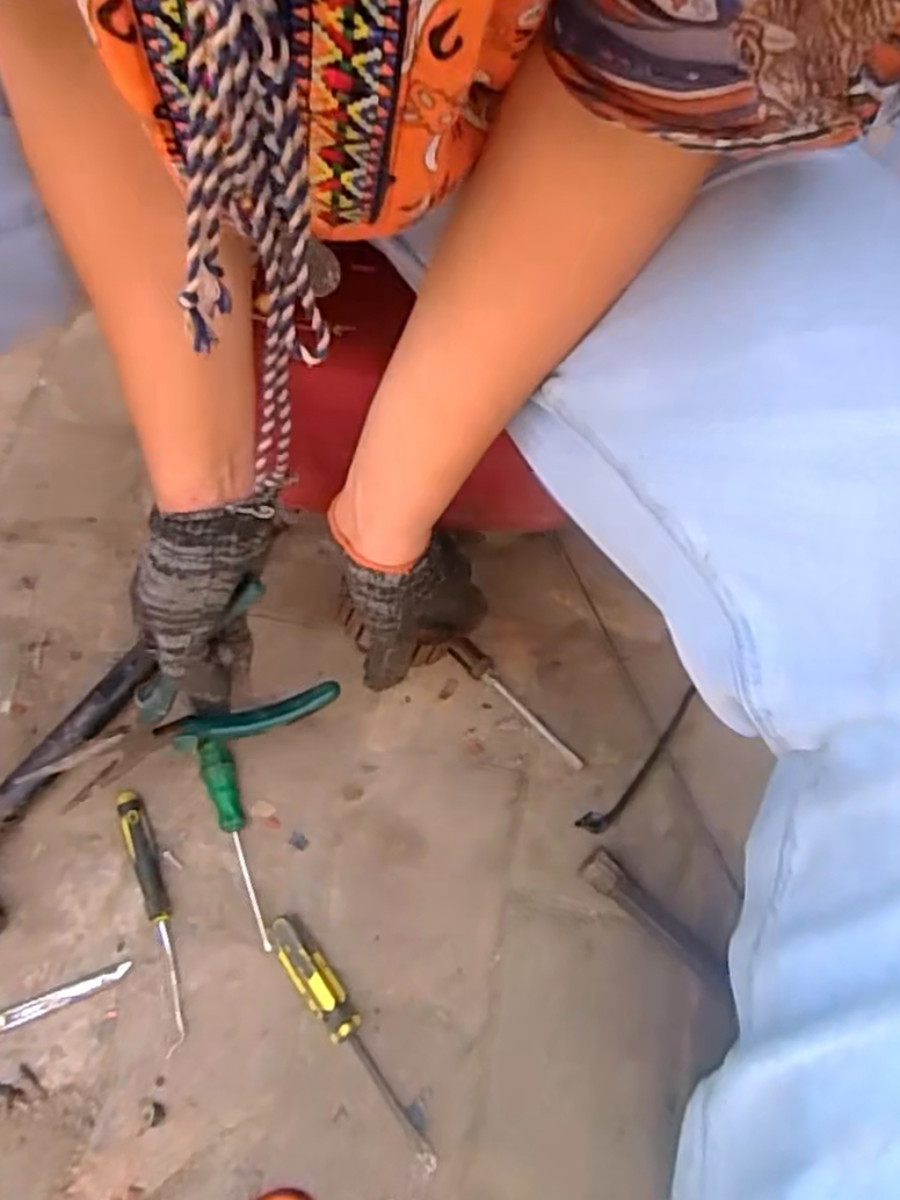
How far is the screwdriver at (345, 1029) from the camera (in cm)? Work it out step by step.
Edges: (276, 920), (437, 1162)
Actual span across the view: about 17.9 cm
Apparent span = sqrt((437 - 276)^2 + (1162 - 920)^2) = 291 px
Focal length: about 810 px
Depth = focal length * actual span / apparent span = 810 * 17.9 / 291 = 49.8 cm
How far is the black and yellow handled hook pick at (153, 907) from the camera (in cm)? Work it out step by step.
Edges: (129, 791), (184, 1040)
Actual span across the view: about 16.8 cm
Apparent span = sqrt((184 - 129)^2 + (1040 - 791)^2) = 255 px
Depth = focal length * actual span / apparent span = 810 * 16.8 / 255 = 53.4 cm
